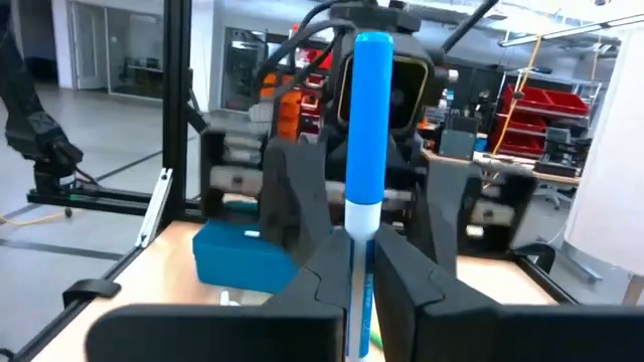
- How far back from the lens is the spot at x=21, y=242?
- 184.2 cm
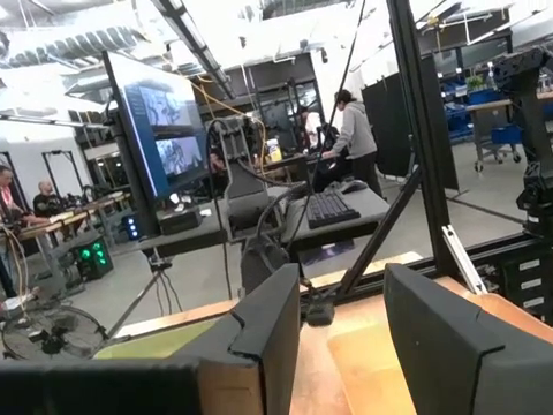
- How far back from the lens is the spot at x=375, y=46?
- 464.9 cm
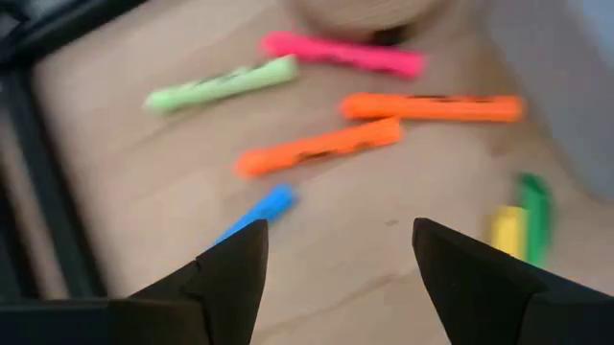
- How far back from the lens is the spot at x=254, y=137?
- 24.4 cm
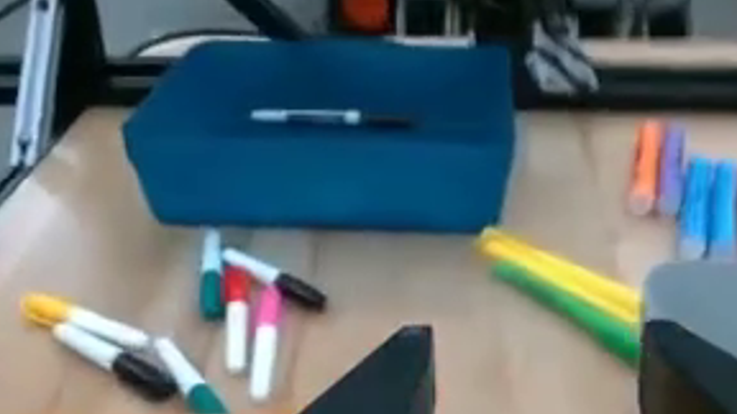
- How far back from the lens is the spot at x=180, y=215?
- 55.7 cm
